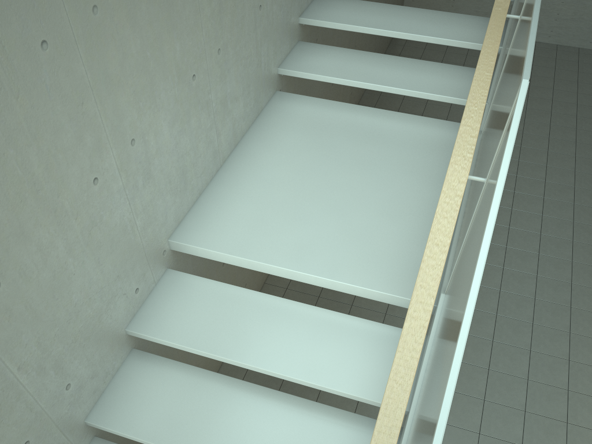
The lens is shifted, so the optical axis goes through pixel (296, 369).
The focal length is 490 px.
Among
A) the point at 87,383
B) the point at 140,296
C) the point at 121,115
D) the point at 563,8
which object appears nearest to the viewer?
the point at 121,115

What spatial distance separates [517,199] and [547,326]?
72.8 inches

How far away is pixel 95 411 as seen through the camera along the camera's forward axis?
248cm

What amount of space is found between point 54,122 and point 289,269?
125 cm

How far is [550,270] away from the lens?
15.9 feet

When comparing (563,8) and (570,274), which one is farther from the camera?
(563,8)

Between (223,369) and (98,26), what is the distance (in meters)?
2.67

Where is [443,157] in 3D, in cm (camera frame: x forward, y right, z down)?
(322, 97, -139)

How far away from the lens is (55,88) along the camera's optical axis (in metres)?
1.72

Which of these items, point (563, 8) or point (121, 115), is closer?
point (121, 115)

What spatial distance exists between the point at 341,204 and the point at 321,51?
1671mm

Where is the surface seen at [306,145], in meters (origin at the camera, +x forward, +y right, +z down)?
(3.29, 0.07, -1.50)

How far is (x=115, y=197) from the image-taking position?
7.24 ft

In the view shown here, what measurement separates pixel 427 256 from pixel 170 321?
4.73ft

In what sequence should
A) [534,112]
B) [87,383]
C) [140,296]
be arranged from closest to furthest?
[87,383] < [140,296] < [534,112]

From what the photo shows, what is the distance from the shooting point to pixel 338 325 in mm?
2601

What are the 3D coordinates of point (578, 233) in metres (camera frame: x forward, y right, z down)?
(5.17, 2.97, -1.43)

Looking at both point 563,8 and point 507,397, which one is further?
point 563,8

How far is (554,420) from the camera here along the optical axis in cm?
390

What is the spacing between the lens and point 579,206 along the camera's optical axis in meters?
5.42

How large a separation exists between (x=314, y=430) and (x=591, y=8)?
852cm

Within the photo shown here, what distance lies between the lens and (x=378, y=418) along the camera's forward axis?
61.6 inches

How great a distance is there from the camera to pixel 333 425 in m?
2.44
